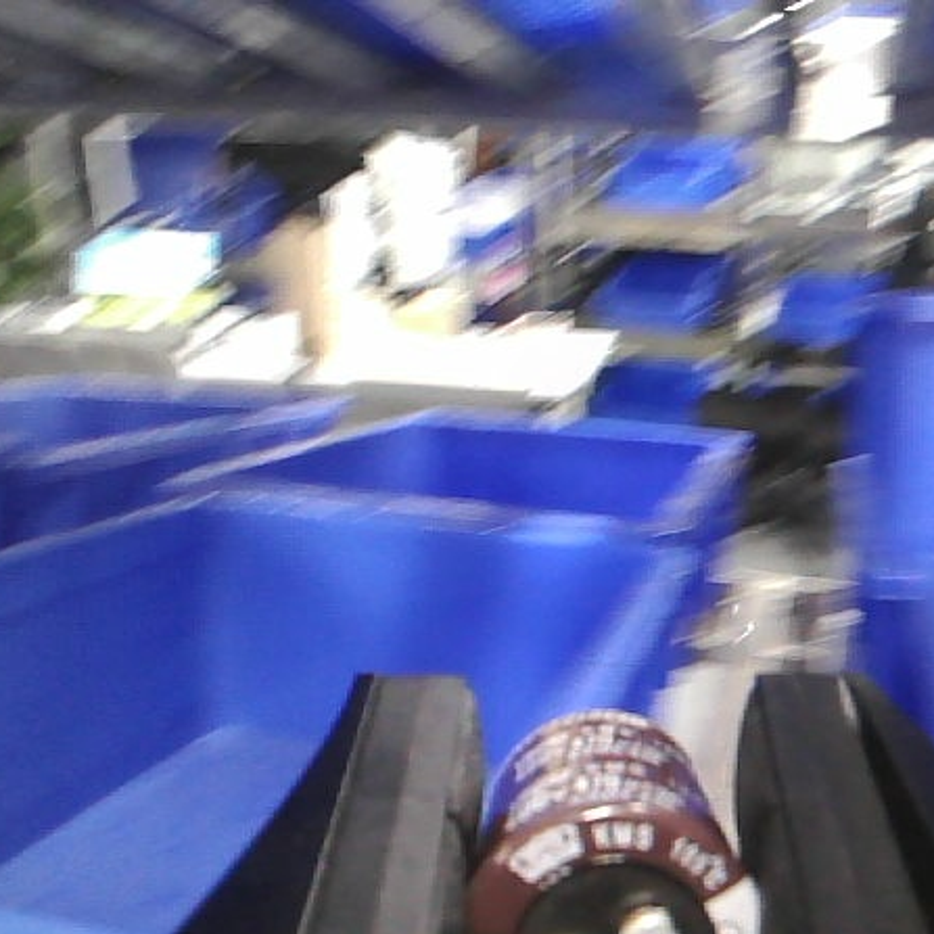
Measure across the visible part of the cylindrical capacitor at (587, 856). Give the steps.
True span: about 2.4 cm
Edge pixels: (485, 856), (736, 856)
Span in the image = 736 - 485 = 251 px
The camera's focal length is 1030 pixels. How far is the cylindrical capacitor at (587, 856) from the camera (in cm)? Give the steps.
Depth = focal length * true span / span in the image = 1030 * 2.4 / 251 = 9.8 cm
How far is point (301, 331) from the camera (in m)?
1.979
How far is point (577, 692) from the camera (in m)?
0.411
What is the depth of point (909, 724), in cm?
11.2
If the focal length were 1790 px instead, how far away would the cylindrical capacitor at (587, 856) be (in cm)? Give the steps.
Depth = focal length * true span / span in the image = 1790 * 2.4 / 251 = 17.1 cm
